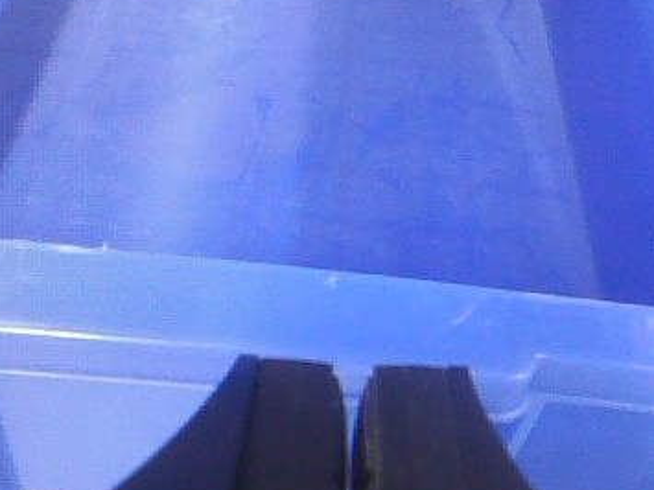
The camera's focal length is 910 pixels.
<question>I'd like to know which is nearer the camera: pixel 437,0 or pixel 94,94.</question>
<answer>pixel 94,94</answer>
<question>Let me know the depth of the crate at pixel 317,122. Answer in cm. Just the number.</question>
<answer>46.4</answer>
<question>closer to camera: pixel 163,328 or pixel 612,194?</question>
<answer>pixel 163,328</answer>
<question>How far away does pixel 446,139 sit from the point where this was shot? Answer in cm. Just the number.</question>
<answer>46.7</answer>
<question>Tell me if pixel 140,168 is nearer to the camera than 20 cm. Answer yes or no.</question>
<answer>No.</answer>
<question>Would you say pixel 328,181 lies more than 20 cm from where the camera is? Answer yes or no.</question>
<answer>Yes.</answer>
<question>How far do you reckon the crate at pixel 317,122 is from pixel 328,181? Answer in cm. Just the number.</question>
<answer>4.2</answer>
